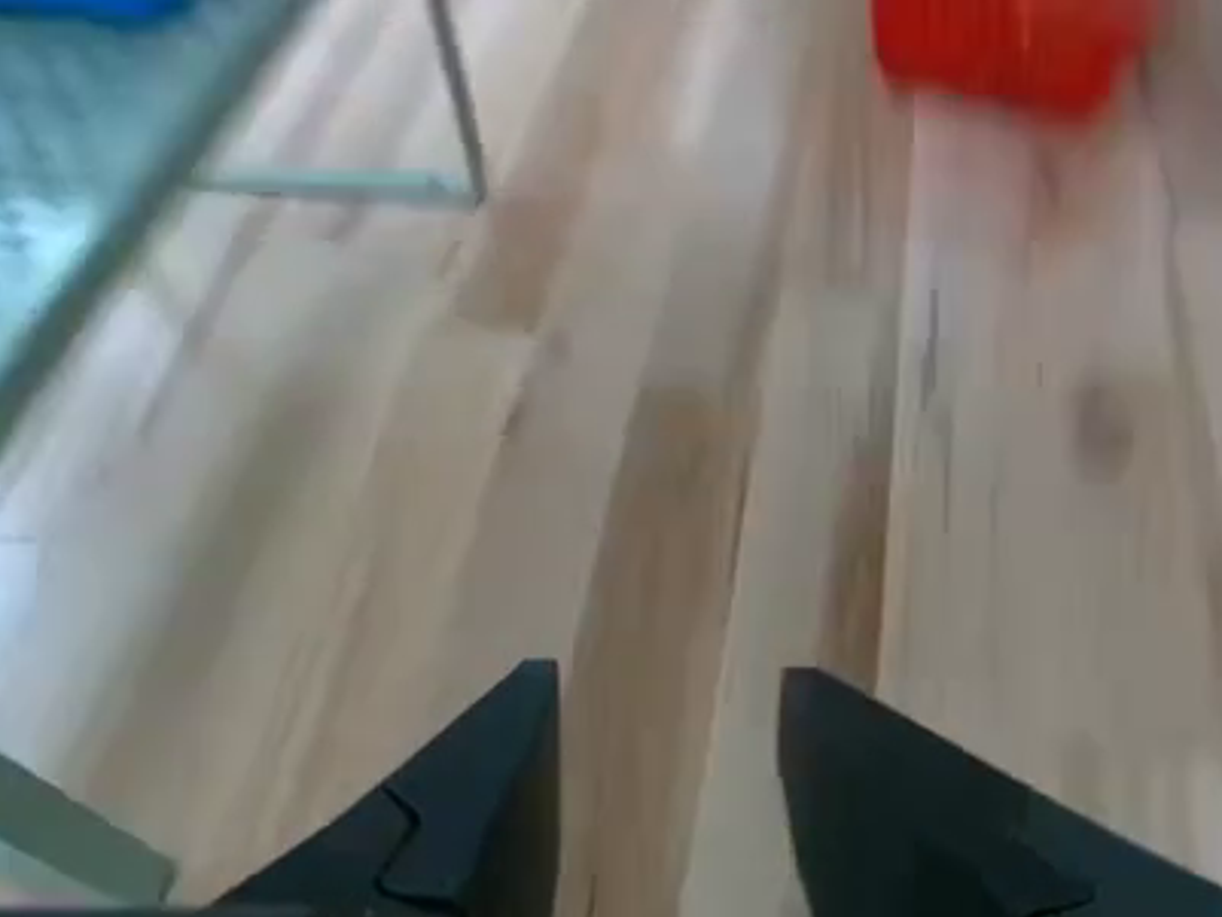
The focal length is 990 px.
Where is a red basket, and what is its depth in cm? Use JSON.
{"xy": [1037, 53], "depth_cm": 37.6}
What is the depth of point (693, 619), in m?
0.301
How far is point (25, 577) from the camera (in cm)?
34.9
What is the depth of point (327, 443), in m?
0.363
